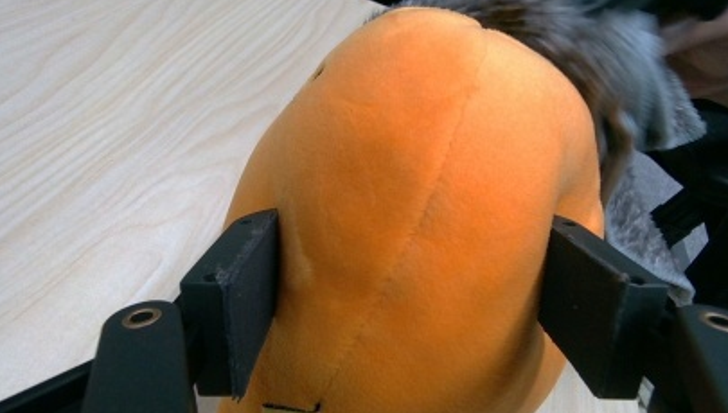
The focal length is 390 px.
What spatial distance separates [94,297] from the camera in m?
0.156

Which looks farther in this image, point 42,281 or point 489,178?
point 42,281

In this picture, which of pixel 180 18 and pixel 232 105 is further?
pixel 180 18

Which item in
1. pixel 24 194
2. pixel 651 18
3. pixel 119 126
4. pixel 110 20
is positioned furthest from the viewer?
pixel 110 20

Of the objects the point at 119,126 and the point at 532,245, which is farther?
the point at 119,126

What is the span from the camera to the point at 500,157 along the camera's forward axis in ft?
0.228

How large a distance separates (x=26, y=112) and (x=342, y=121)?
0.220 metres

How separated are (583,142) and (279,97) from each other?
0.696 feet

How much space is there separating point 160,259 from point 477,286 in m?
0.151

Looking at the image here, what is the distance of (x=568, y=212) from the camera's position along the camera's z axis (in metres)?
0.092

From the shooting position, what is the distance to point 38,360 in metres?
0.138

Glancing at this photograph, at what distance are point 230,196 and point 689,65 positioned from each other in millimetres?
245

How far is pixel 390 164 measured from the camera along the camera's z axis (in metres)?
0.070

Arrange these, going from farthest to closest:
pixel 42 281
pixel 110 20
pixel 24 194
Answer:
pixel 110 20 > pixel 24 194 > pixel 42 281

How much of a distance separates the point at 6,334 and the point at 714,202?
397 mm

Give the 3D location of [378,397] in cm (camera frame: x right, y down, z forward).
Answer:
(0.3, 3.5, 7.1)

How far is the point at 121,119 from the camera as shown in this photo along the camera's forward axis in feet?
0.717

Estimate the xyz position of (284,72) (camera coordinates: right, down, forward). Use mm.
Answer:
(-57, -97, 283)

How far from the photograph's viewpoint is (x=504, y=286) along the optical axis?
0.071 metres

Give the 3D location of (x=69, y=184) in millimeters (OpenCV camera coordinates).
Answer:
(-140, -11, 185)

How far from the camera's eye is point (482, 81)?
0.240 feet

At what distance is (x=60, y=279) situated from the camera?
157 millimetres
